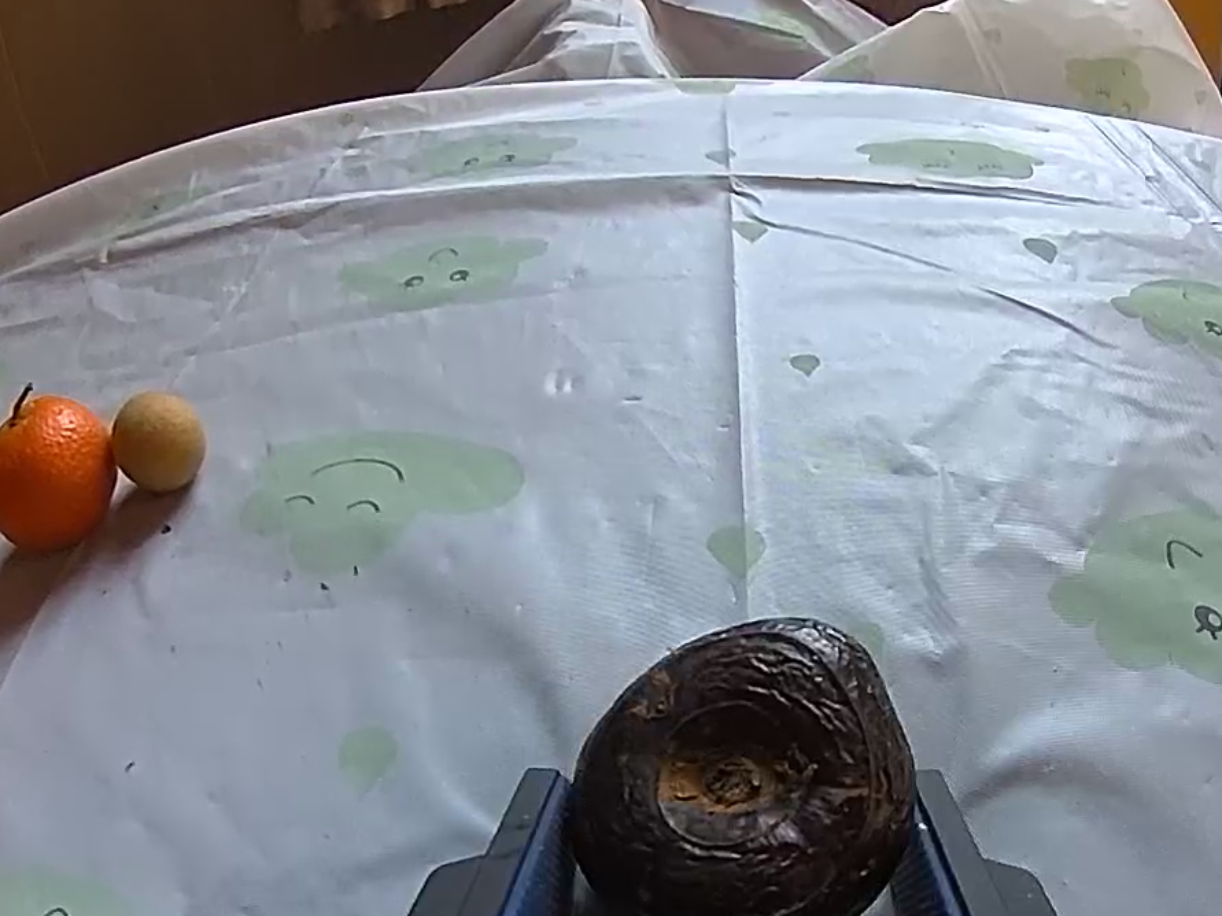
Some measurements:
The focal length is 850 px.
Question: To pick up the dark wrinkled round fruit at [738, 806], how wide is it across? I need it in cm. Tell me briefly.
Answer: To fit around the dark wrinkled round fruit at [738, 806], the fingers should spread 4.5 cm.

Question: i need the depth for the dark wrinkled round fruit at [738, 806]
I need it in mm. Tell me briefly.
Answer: The dark wrinkled round fruit at [738, 806] lies at roughly 99 mm from the camera.

